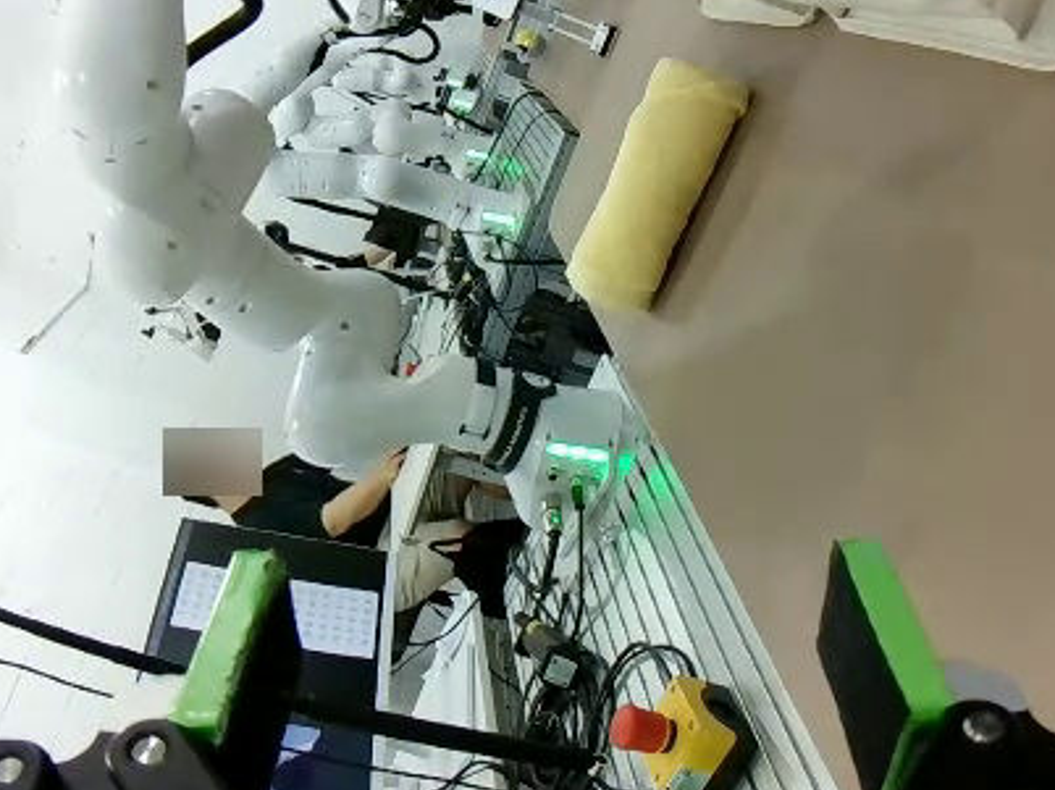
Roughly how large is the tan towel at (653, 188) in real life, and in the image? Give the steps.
Actual span ≈ 20.7 cm
Edges: (599, 302), (708, 72)
Apparent span = √((708 - 599)² + (302 - 72)²) = 255 px
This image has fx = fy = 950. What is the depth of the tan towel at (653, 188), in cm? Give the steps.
Distance from the camera = focal length · actual span / apparent span = 950 · 20.7 / 255 = 77.1 cm
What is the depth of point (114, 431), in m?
4.183
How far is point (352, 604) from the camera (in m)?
1.408
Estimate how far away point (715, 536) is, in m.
0.576
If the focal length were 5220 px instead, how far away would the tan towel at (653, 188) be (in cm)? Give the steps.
Distance from the camera = focal length · actual span / apparent span = 5220 · 20.7 / 255 = 423.7 cm
